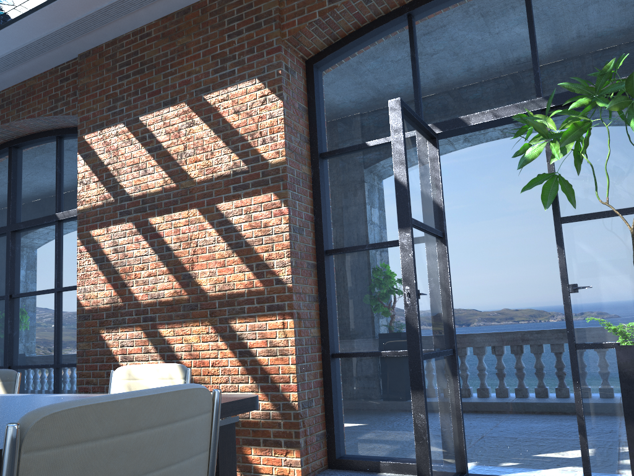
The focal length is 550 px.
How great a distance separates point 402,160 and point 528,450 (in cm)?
273

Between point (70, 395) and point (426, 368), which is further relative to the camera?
point (426, 368)

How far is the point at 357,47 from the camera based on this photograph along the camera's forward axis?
4561 millimetres

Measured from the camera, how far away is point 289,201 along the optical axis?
420cm

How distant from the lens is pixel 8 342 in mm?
6417

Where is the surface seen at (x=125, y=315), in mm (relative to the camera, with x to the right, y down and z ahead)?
(-1718, 495, 4919)

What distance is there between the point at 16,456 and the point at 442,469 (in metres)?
2.98

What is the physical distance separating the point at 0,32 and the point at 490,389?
22.1 feet

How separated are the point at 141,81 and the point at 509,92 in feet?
10.7

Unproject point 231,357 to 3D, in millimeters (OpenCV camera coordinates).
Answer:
(-673, 768, 4303)

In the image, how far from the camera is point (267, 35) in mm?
4429

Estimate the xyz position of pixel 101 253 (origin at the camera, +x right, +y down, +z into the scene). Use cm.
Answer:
(-203, -6, 515)

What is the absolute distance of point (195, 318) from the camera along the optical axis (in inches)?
178

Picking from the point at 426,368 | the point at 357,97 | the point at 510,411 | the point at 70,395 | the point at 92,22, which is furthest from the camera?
the point at 510,411

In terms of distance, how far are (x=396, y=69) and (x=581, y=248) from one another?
1.96m

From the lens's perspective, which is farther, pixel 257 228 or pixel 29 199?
pixel 29 199

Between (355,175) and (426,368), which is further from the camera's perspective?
(355,175)

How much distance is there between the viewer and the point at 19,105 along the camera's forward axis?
20.0ft

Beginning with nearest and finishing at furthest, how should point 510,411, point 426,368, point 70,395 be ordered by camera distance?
point 70,395 → point 426,368 → point 510,411

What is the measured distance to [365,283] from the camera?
14.2ft

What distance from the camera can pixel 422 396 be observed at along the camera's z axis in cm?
317

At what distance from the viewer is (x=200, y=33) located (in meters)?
4.79

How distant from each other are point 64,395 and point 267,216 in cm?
212
